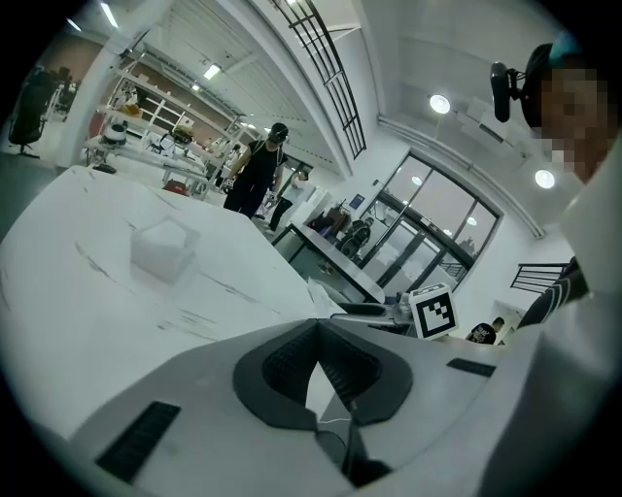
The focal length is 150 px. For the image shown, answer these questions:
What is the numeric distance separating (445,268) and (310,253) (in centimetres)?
376.4

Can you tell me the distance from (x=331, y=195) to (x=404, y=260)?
292.1 cm

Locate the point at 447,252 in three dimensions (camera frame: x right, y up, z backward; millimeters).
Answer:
(3695, -143, -3253)

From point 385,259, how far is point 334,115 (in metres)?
3.852

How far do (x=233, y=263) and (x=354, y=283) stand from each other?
0.979 meters

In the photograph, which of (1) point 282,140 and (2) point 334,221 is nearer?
(1) point 282,140

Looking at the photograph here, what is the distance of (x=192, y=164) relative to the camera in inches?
73.52

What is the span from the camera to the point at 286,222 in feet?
14.927

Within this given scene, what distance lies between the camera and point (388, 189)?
13.384ft

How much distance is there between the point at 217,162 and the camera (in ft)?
5.905

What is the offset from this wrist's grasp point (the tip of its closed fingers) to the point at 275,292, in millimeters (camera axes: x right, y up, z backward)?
(-102, -57, -236)

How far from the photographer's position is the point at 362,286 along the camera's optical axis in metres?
1.105

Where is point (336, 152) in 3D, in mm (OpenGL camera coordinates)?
(574, 2388, -3305)

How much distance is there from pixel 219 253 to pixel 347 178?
477.1 cm

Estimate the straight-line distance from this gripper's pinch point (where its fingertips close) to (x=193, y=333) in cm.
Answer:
18.2

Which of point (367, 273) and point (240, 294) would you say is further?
point (367, 273)

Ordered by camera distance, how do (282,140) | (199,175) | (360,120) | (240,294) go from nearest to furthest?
(240,294), (282,140), (199,175), (360,120)

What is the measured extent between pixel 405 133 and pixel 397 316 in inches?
214.03

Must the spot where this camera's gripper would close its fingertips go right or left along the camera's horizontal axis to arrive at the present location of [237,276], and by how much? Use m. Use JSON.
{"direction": "left", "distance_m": 0.178}

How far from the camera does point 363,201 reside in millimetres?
4093

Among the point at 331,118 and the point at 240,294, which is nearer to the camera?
the point at 240,294

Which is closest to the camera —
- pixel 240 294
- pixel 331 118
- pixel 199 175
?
pixel 240 294

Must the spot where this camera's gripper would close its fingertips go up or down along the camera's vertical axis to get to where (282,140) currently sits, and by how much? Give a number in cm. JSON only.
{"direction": "up", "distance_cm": 107.1}

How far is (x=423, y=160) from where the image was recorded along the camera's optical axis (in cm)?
366.4

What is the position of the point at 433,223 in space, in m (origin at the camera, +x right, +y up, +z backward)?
(3.393, 0.680, -3.469)

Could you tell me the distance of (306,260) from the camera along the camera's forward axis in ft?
10.260

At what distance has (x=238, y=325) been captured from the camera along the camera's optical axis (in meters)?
0.207
